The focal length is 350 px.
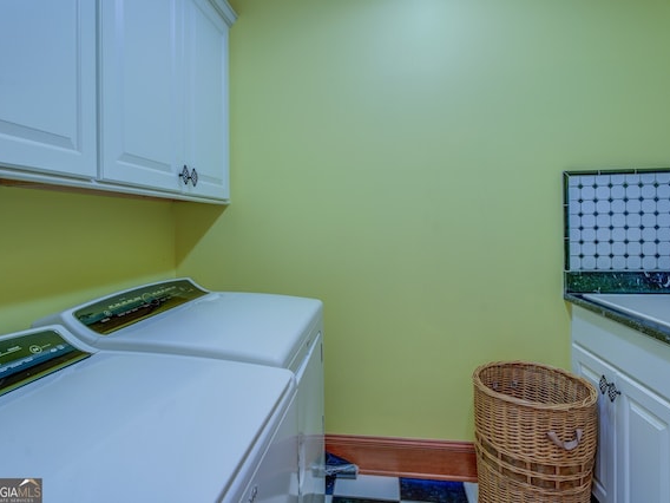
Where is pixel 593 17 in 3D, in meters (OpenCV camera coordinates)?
(1.16, -1.04, 1.51)

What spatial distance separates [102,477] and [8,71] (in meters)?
0.79

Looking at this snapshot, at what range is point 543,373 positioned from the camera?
4.74 ft

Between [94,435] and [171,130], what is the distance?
1.03 meters

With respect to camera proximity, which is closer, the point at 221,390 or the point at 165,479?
the point at 165,479

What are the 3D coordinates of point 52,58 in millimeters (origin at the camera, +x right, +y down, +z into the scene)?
(-639, -438, 808)

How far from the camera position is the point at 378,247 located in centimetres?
166

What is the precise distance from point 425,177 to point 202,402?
1.34 metres

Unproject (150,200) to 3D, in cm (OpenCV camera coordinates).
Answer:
(-86, -24, 166)

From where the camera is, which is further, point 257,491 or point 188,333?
point 188,333

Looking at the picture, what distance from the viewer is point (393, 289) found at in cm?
166

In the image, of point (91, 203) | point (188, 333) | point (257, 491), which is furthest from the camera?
point (91, 203)

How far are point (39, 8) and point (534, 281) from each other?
187 cm

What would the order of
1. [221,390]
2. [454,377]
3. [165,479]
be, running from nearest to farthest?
[165,479]
[221,390]
[454,377]

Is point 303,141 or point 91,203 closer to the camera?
point 91,203

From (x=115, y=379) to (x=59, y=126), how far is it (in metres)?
0.59

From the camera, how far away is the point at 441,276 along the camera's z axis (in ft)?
5.33

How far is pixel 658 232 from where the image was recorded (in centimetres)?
147

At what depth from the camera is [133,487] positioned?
44 centimetres

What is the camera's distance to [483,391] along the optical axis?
1.28 m

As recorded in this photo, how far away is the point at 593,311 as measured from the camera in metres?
1.30

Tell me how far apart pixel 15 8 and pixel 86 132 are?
26 cm

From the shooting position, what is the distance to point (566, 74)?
5.01 ft
